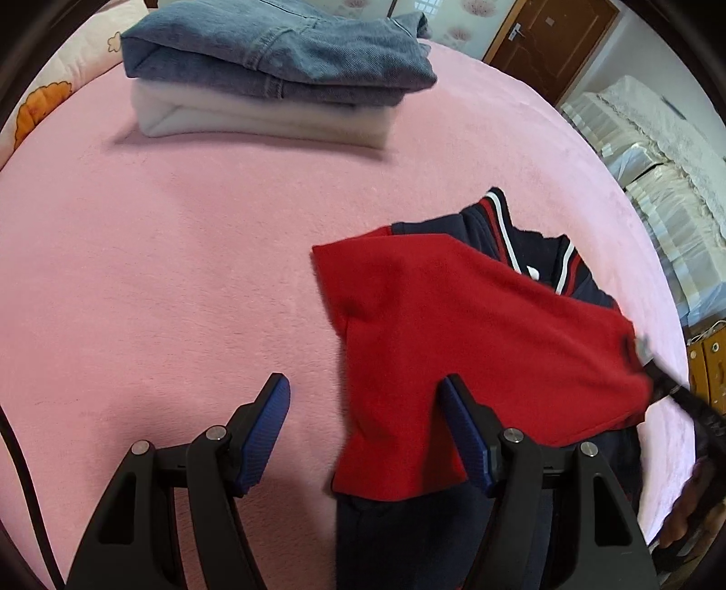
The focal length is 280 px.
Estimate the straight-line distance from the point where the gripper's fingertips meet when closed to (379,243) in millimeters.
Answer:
68

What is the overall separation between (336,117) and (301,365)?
18.7 centimetres

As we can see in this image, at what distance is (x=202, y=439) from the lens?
0.221 ft

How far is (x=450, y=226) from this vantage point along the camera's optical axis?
0.149 meters

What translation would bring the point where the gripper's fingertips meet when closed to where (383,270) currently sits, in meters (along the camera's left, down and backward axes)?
(-0.010, -0.053, 0.000)

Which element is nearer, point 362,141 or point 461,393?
point 461,393

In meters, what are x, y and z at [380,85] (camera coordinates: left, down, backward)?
(-0.013, -0.156, -0.149)

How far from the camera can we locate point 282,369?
12.0 centimetres

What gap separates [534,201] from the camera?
0.822 feet

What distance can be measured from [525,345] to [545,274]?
95 mm

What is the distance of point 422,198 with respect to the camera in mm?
192

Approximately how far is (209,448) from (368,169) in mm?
201

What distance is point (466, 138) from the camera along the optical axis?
0.901ft

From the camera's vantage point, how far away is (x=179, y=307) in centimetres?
11.8

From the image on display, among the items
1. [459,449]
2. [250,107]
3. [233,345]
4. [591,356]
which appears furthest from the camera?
[250,107]

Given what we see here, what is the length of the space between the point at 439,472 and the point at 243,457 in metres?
0.080

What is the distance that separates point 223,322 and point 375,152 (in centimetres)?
17.8

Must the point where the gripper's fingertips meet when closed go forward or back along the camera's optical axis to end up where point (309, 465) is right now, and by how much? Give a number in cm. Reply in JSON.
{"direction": "back", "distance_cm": 2.6}

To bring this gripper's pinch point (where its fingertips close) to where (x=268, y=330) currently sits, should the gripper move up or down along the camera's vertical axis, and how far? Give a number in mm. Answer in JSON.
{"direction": "up", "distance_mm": 24}

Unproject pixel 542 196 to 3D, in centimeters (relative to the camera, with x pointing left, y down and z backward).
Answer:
(-21.6, -13.4, -26.4)

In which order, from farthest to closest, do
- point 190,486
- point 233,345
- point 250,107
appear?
1. point 250,107
2. point 233,345
3. point 190,486

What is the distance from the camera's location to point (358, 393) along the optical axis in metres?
0.114

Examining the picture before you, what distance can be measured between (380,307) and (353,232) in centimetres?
5.9

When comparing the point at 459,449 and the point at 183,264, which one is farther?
the point at 183,264

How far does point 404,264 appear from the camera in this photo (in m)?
0.129

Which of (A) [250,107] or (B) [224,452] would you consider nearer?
(B) [224,452]

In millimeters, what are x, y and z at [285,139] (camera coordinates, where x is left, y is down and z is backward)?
(62, -137, -192)
